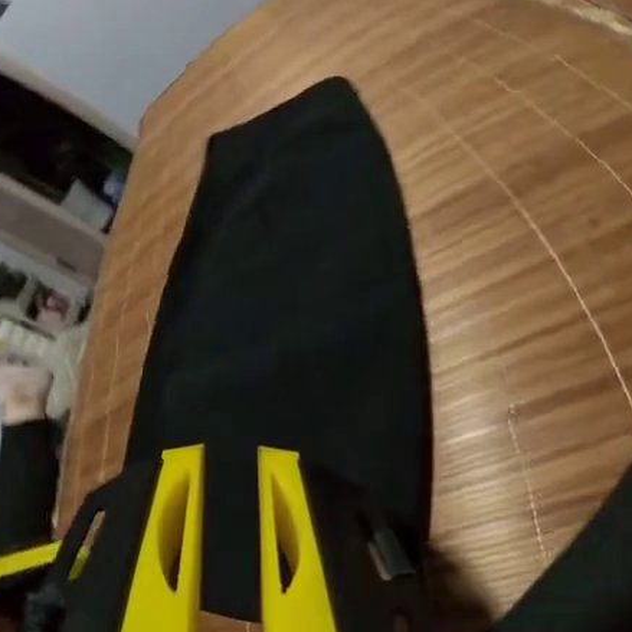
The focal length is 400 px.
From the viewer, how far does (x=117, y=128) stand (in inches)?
81.18

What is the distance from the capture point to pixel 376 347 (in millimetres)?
295

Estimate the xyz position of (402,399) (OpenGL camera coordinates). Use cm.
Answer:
(5.8, -5.2, -26.4)

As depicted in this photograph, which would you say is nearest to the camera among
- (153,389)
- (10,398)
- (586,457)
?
(586,457)

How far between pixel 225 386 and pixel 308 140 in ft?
1.029

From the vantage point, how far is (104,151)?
11.593 ft

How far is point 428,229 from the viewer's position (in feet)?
1.111

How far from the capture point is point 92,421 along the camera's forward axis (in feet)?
1.701

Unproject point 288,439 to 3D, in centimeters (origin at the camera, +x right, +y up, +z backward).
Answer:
(-1.9, -9.1, -29.2)

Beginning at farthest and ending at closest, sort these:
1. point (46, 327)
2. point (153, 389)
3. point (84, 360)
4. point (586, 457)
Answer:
1. point (46, 327)
2. point (84, 360)
3. point (153, 389)
4. point (586, 457)

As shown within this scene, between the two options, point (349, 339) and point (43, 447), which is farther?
point (43, 447)

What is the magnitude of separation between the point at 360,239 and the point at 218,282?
0.176 m

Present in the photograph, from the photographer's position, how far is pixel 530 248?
10.92 inches

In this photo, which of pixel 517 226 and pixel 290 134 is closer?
pixel 517 226

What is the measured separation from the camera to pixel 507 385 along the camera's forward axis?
23.8cm

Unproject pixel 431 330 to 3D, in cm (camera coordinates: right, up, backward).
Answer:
(8.1, -0.7, -28.8)

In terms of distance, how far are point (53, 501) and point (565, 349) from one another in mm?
718

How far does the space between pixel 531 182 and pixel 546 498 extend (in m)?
0.236

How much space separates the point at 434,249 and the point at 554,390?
0.145 metres

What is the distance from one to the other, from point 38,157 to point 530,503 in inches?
166.30

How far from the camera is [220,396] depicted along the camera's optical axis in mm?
359

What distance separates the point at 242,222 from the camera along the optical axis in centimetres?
48.8
